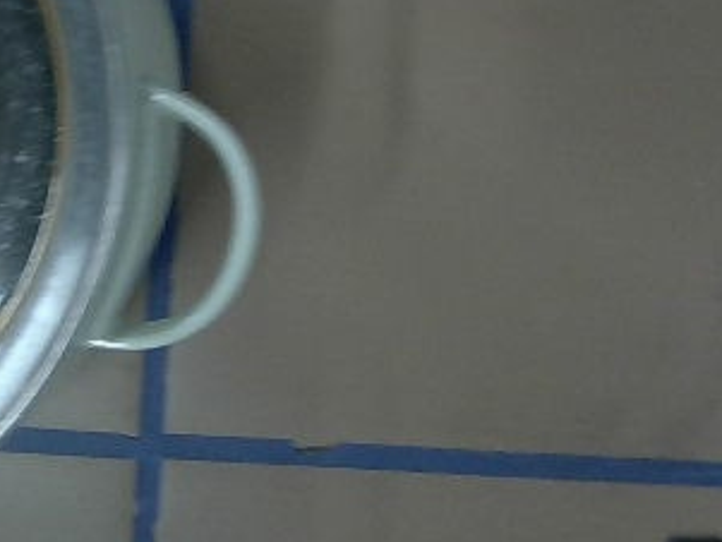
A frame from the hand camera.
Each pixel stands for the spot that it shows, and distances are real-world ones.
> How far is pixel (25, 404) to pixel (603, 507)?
24.4 centimetres.
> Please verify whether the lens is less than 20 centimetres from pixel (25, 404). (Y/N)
N.
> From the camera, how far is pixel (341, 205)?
42.4 centimetres.
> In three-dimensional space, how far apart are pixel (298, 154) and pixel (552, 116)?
9.6 centimetres.
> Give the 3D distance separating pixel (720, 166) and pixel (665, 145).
2.2 centimetres.
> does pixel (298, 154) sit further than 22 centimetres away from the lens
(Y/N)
Y.
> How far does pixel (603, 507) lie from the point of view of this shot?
45.4 centimetres.
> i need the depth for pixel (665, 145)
43.0 centimetres.
